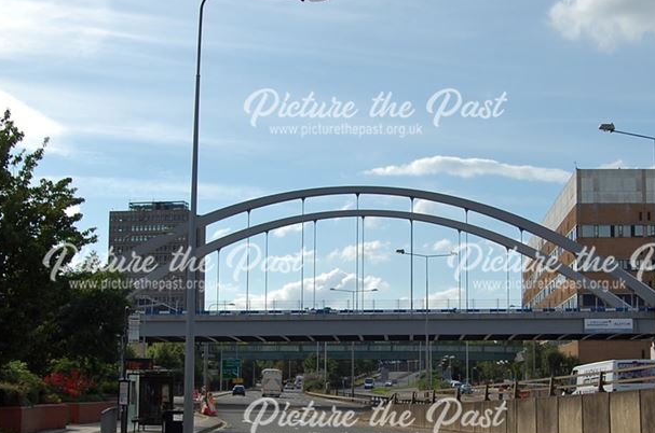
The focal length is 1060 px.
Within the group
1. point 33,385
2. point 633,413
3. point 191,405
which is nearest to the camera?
point 191,405

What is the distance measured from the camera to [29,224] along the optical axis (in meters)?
32.4

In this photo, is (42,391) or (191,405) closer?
(191,405)

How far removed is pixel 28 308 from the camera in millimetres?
31874

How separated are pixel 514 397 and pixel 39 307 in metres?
17.5

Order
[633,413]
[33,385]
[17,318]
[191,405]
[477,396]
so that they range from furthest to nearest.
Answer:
[477,396]
[33,385]
[17,318]
[633,413]
[191,405]

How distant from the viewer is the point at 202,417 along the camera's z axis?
204ft

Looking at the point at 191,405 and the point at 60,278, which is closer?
the point at 191,405

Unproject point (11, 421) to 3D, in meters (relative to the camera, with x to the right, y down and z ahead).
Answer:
(-9.69, 6.31, 32.82)

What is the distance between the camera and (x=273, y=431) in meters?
44.3

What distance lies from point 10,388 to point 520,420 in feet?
55.8

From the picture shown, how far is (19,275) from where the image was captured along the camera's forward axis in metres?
31.8

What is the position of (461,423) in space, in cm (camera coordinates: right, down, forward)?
(545, 847, 4281)

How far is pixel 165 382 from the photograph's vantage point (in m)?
44.4

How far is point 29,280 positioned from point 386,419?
89.4ft

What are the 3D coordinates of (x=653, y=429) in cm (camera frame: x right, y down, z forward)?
(803, 525, 2564)

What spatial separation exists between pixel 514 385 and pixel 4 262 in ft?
63.1

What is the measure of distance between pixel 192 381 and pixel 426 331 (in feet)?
179

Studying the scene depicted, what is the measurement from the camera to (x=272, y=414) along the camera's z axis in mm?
68270

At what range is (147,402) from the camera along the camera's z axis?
1733 inches

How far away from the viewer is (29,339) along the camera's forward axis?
32.7 metres

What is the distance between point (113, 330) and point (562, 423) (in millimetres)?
33301
